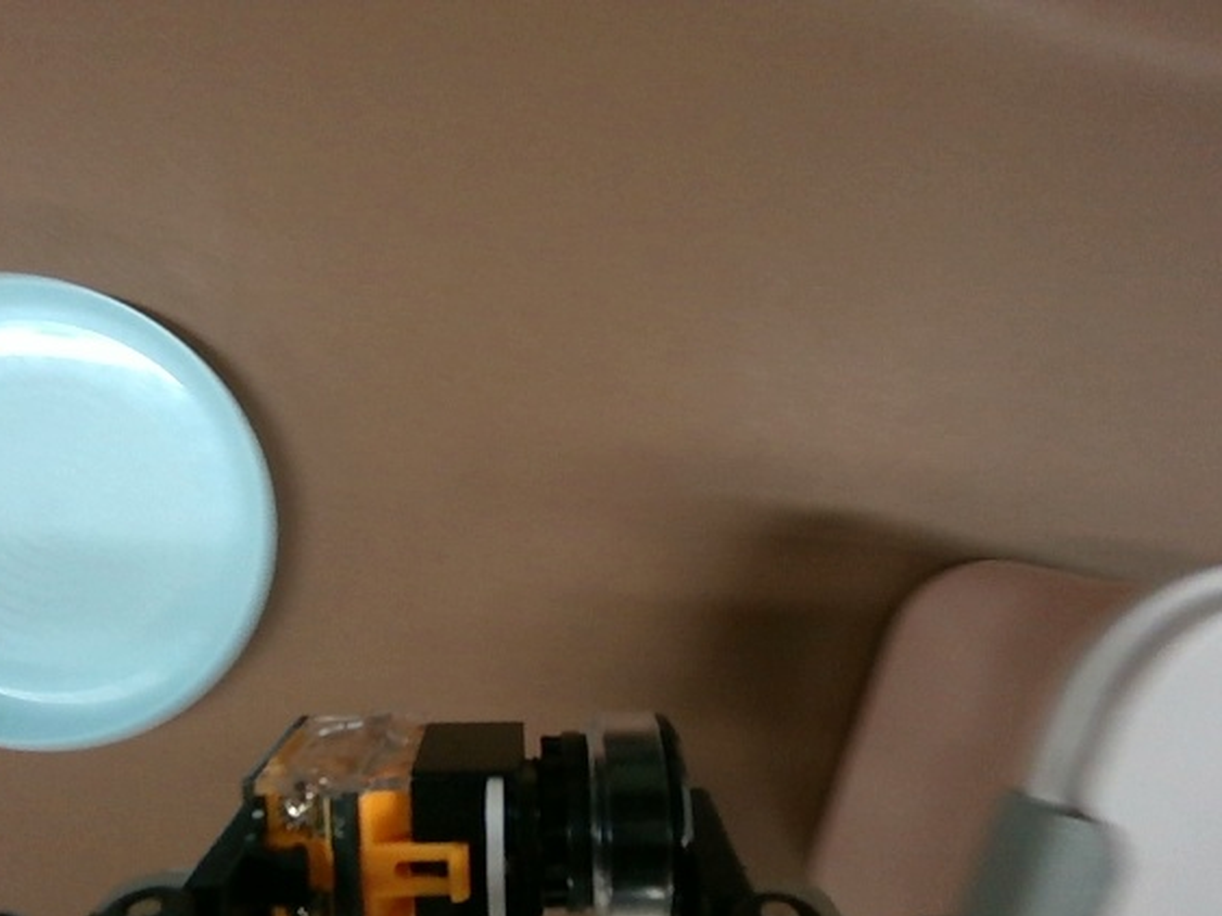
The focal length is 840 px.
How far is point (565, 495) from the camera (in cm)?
36.2
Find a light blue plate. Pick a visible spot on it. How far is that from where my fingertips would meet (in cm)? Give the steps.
Where the fingertips would meet: at (481, 848), depth ≈ 16.4 cm
Light blue plate: at (57, 519), depth ≈ 33.6 cm
Ahead = object depth - fingertip depth = 33.6 - 16.4 = 17.2 cm
Right of the fingertips ≈ -18.1 cm
Down from the fingertips ≈ -6.6 cm
Straight-line distance = sqrt(ahead^2 + right^2 + down^2) = sqrt(17.2^2 + (-18.1)^2 + (-6.6)^2) = 25.8 cm
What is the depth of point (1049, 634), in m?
0.28
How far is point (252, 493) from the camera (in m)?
0.33
